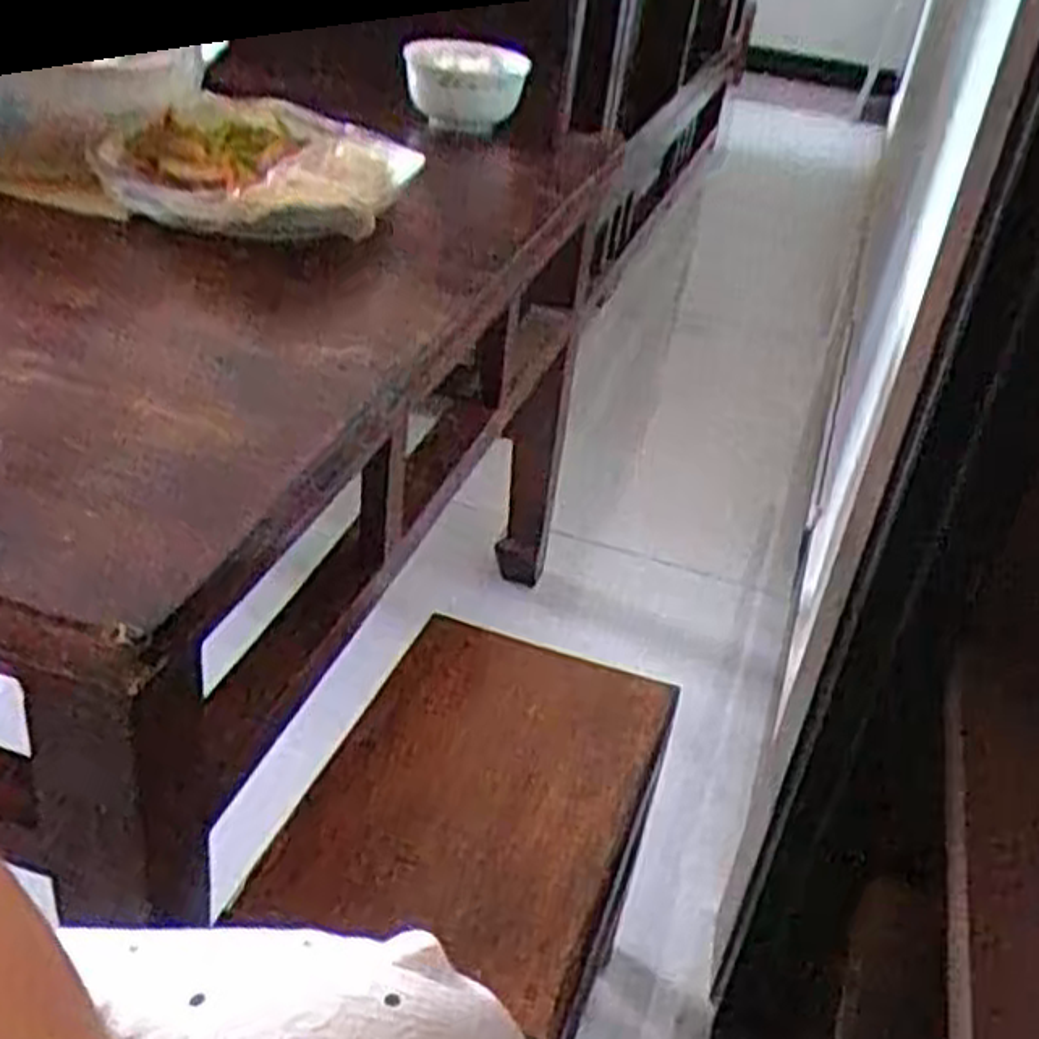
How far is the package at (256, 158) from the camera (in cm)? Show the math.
Opposite edges: (89, 150), (407, 185)
Physical size ≈ 22.1 cm
Size in the image = √((407 - 89)² + (185 - 150)²) = 320 px
Focal length ≈ 1100 px
Depth = focal length · physical size / size in the image = 1100 · 22.1 / 320 = 76.0 cm
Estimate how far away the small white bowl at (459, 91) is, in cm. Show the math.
Opposite edges: (404, 67), (532, 67)
Physical size ≈ 12.5 cm
Size in the image = 532 - 404 = 128 px
Depth = focal length · physical size / size in the image = 1100 · 12.5 / 128 = 107.4 cm
